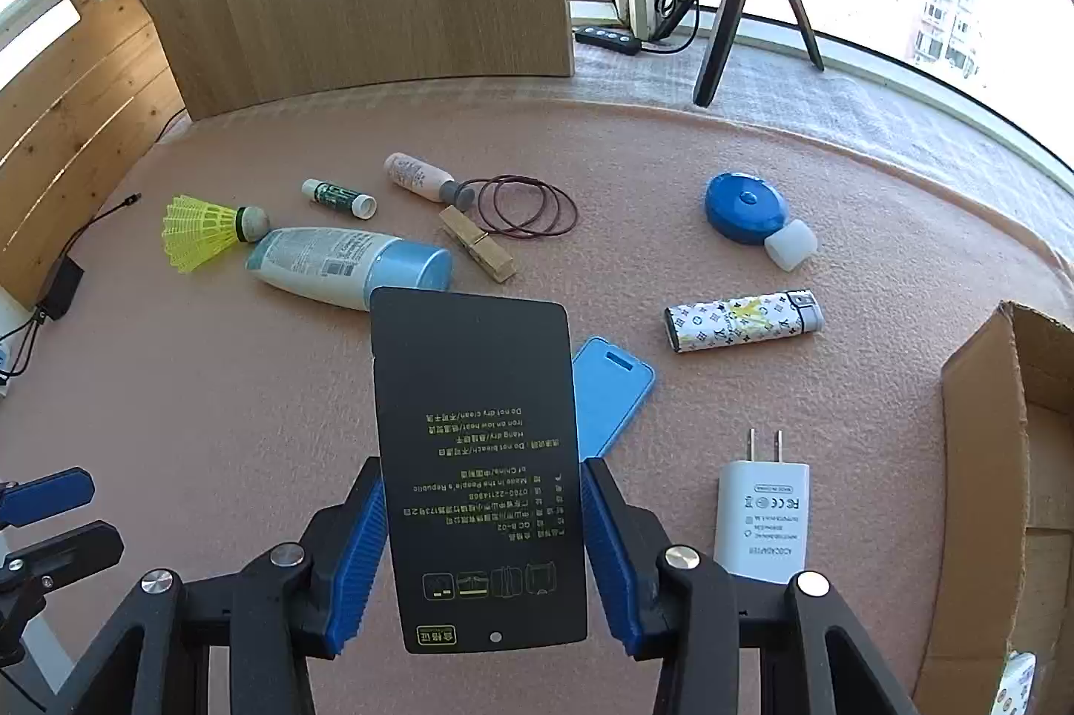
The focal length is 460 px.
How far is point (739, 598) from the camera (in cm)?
6.4
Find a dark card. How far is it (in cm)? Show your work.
Position in the image: (474, 396)
Opposite edges: (382, 472), (577, 459)
Size in the image = √((577 - 382)² + (472 - 459)²) = 195 px
Actual size ≈ 4.8 cm
Distance from the camera = focal length · actual size / size in the image = 460 · 4.8 / 195 = 11.3 cm
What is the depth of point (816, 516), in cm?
14.5
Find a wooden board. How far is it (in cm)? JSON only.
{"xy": [305, 1], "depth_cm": 33.8}
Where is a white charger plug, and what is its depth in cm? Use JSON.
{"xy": [762, 516], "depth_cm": 13.4}
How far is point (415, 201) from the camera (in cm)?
28.6
